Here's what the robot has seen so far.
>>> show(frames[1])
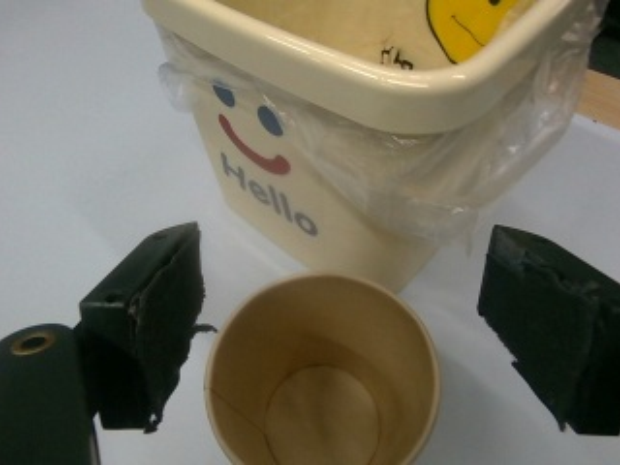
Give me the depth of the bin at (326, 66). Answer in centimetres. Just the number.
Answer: 12.3
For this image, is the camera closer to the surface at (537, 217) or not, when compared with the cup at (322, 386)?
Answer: no
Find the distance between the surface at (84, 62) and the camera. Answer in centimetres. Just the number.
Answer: 38.5
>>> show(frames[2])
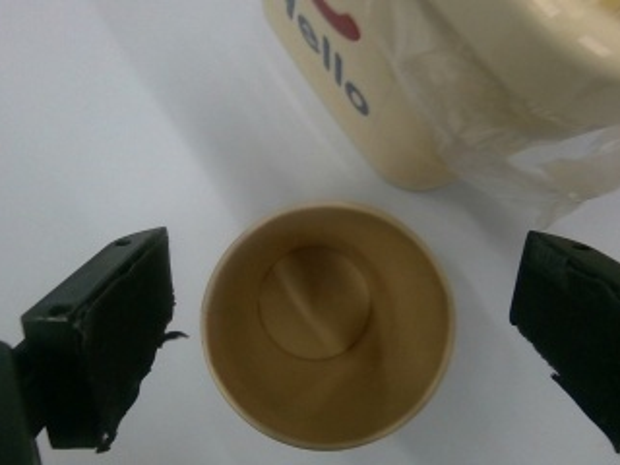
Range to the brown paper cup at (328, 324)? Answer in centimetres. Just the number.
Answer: 20.2
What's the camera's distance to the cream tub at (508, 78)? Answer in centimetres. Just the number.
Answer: 7.9
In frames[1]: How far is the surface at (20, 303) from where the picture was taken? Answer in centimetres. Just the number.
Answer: 24.0
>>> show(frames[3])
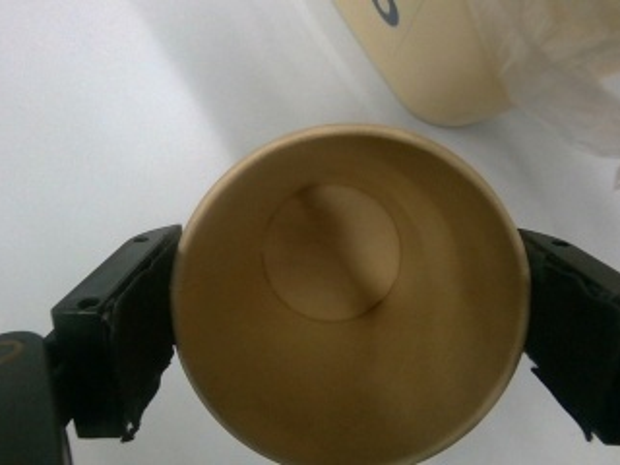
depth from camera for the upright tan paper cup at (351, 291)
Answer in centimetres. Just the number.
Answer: 15.9
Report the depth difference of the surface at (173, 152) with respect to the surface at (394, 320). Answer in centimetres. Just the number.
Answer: 3.9
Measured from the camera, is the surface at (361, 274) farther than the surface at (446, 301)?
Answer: yes
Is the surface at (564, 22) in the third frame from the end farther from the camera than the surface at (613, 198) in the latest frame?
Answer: no
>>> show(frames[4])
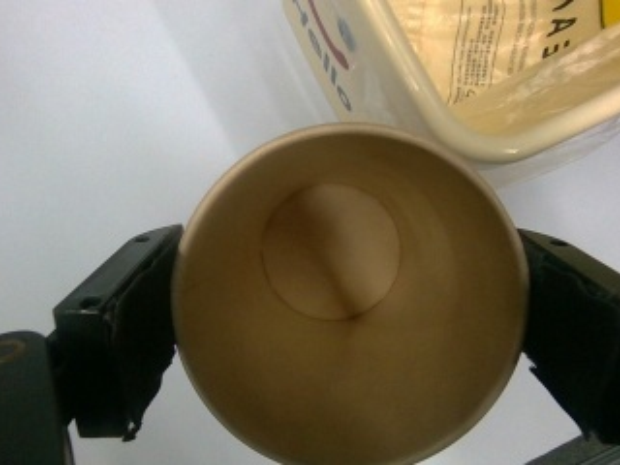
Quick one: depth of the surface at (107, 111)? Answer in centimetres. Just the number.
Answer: 26.1
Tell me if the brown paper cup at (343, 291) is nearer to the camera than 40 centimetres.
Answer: yes
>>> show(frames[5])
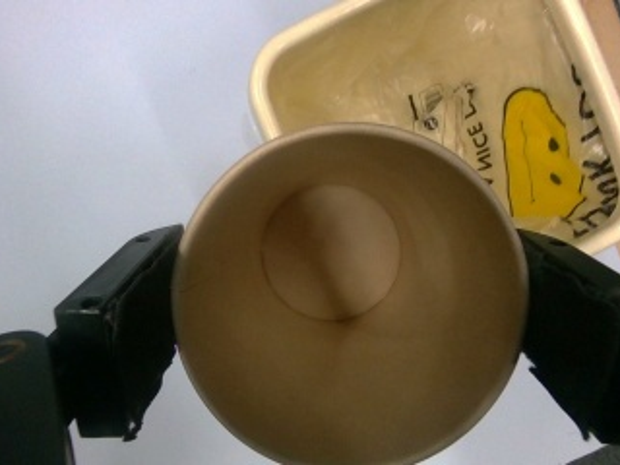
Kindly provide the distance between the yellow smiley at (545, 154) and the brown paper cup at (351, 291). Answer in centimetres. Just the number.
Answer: 17.3
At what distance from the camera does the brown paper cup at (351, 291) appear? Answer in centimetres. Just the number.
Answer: 15.9
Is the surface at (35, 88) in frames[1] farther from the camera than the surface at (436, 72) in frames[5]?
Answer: yes
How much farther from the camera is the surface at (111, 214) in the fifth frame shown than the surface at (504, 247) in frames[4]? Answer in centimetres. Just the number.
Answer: 23.9
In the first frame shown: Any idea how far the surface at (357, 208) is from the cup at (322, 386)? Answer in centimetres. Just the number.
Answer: 10.0
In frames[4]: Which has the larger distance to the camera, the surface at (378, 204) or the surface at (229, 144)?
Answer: surface at (229, 144)
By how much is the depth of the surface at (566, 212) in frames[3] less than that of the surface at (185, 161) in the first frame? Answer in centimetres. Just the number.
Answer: 12.6
